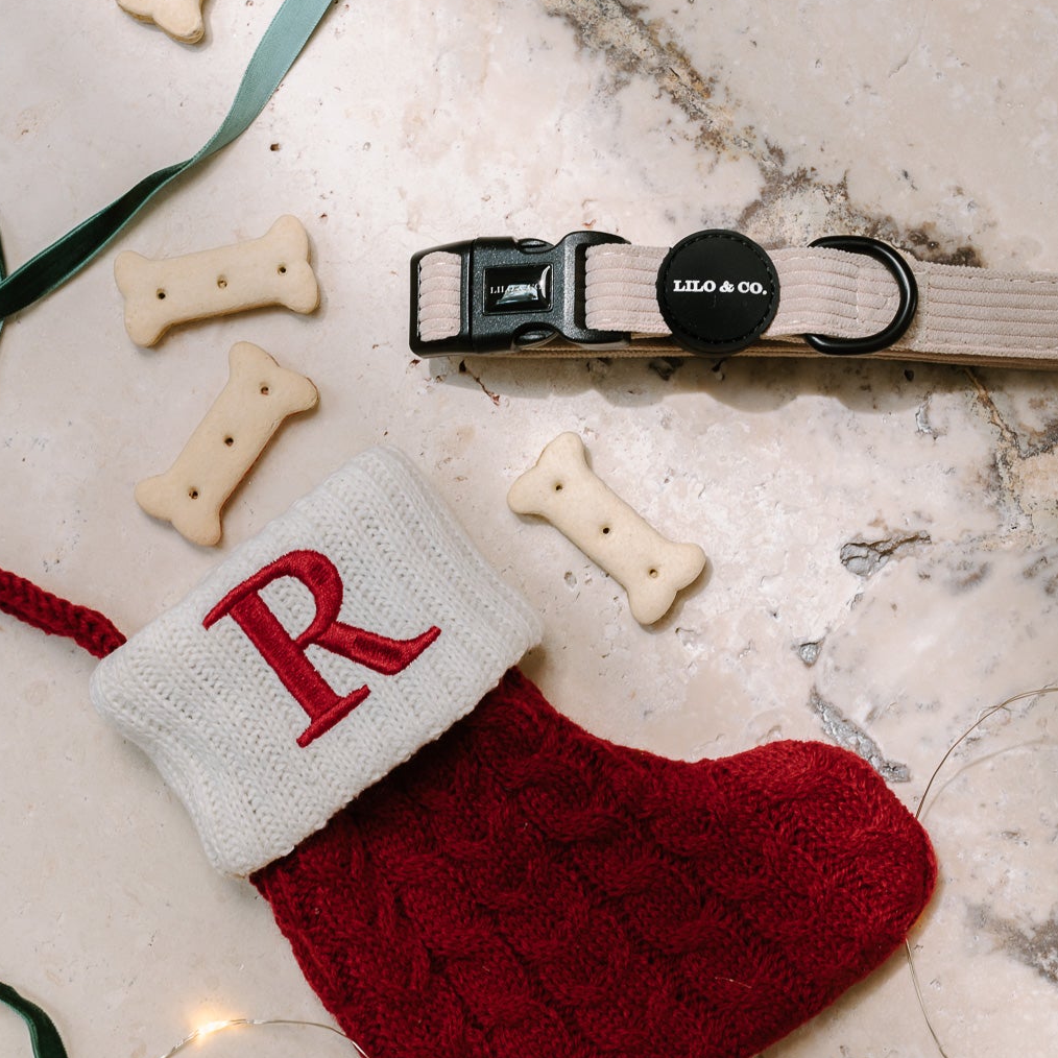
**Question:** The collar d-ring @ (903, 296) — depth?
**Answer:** Approximately 40.9 centimeters.

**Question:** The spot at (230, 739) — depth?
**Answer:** Approximately 39.6 centimeters.

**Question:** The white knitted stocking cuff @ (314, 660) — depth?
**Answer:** Approximately 39.4 centimeters.

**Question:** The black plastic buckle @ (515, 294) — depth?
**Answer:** Approximately 41.5 centimeters.

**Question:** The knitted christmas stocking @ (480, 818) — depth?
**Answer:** Approximately 40.8 centimeters.

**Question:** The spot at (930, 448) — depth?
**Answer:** Approximately 42.5 centimeters.

